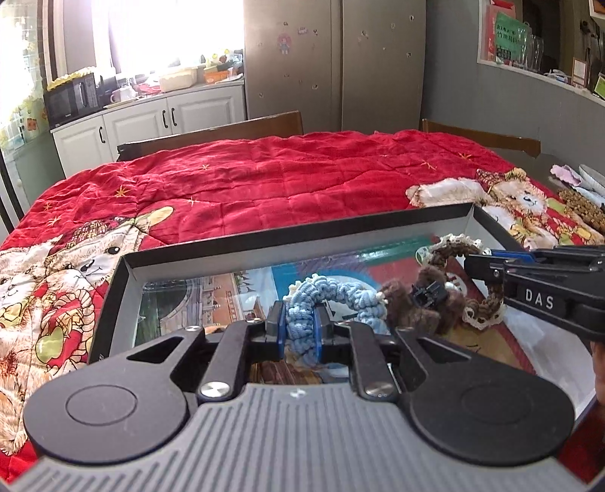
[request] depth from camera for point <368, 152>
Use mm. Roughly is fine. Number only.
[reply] 443
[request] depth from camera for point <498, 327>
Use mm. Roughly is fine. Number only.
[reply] 163
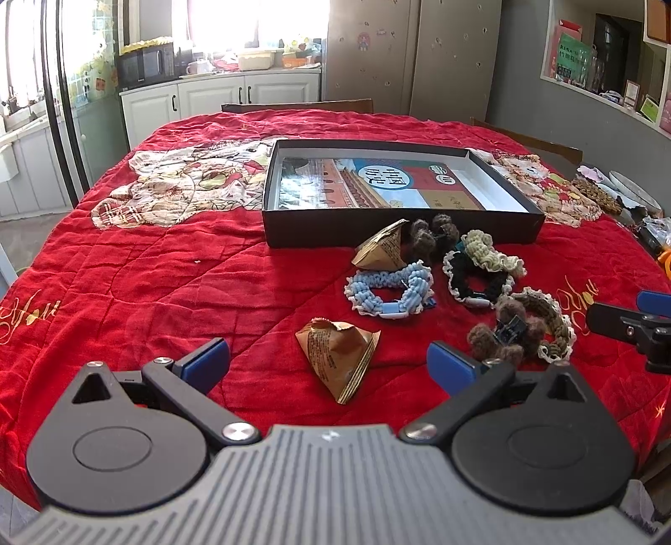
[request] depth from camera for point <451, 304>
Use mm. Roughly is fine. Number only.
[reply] 243
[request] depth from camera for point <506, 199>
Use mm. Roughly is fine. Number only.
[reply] 375
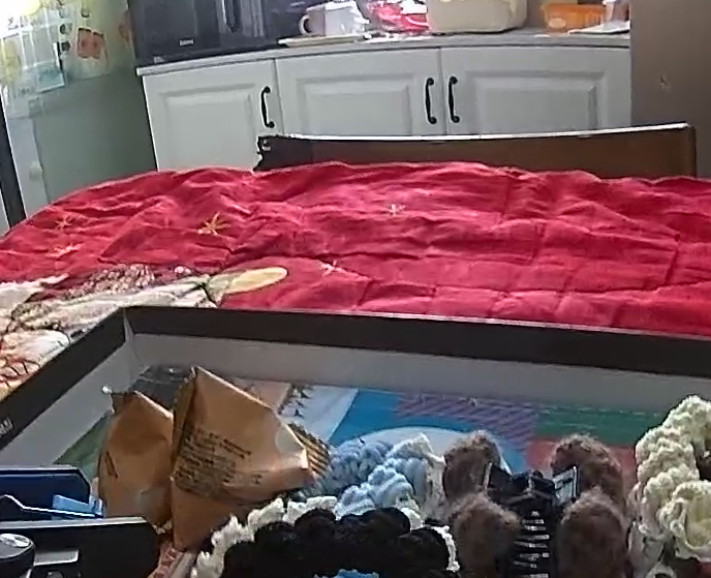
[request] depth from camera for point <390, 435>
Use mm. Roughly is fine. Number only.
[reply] 276
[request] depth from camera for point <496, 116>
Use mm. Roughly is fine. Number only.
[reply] 1767
